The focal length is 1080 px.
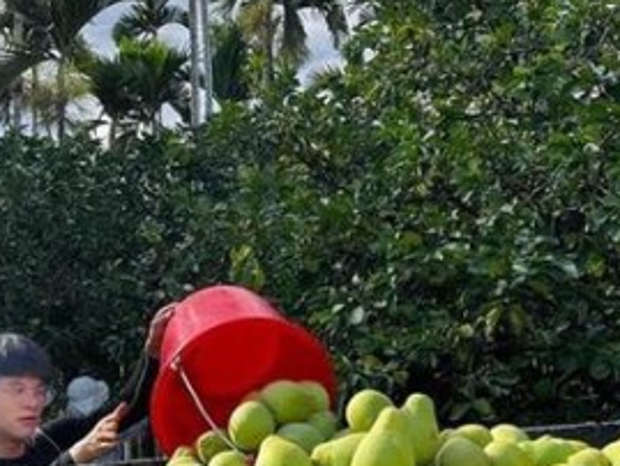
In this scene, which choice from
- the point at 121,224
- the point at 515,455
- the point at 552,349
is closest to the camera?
the point at 515,455

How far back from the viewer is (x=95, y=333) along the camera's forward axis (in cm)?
581

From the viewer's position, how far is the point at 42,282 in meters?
5.74

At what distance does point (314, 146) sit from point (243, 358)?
2.51 metres

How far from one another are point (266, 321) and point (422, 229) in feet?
5.56

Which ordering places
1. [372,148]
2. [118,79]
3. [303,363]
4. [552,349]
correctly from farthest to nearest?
[118,79] > [372,148] > [552,349] > [303,363]

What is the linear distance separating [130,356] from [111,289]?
1.25ft

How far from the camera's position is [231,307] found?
291cm

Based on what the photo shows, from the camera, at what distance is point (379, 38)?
5.64 meters

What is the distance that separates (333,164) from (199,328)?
95.6 inches

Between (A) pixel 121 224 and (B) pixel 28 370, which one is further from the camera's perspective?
(A) pixel 121 224

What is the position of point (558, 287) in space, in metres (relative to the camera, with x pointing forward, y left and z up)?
(4.10, -0.94, -0.21)

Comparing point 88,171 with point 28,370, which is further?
point 88,171

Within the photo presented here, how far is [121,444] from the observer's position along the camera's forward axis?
3.33 metres

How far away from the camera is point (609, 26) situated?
441 centimetres

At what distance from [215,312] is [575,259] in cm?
166

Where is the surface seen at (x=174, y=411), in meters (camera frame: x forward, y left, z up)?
(2.90, 0.37, -0.49)

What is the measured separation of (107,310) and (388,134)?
6.47ft

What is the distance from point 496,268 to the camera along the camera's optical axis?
154 inches

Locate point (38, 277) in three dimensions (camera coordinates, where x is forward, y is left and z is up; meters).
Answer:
(5.72, 1.46, -0.24)

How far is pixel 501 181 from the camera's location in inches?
175

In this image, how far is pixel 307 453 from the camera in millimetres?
2366

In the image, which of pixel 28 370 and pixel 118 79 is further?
pixel 118 79
